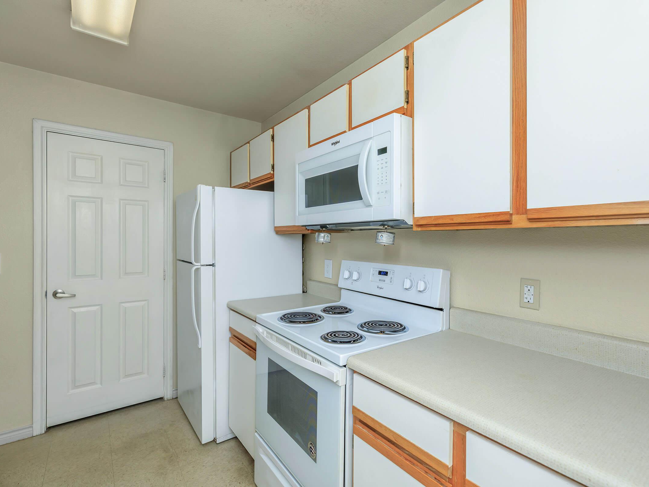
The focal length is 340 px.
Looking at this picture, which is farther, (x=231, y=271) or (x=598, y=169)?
(x=231, y=271)

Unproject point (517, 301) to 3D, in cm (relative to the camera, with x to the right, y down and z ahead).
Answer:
(79, 24, 137)

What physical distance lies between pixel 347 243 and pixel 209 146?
5.45 feet

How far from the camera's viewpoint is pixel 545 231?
1.27 m

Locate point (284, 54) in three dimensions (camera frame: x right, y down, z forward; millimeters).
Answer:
(-245, -1187, 2167)

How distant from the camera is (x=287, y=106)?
2.98m

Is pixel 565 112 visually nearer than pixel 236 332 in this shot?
Yes

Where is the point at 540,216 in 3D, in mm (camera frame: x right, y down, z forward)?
(646, -81, 993)

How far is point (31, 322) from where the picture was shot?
2.41 m

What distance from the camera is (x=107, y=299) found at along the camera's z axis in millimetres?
2660

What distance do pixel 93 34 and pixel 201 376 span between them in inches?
78.7

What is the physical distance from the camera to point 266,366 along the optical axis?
178 cm

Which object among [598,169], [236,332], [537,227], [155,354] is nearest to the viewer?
[598,169]

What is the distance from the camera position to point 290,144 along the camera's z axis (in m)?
2.17

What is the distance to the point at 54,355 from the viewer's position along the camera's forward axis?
8.17 feet

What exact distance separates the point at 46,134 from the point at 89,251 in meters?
0.85

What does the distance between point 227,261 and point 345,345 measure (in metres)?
1.21

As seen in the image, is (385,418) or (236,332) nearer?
(385,418)

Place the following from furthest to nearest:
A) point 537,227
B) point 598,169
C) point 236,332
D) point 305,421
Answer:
point 236,332, point 305,421, point 537,227, point 598,169

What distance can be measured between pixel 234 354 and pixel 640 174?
7.00ft

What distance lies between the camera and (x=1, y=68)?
7.59 feet

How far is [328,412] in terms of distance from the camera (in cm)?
130

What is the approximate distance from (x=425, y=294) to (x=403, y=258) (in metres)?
0.32
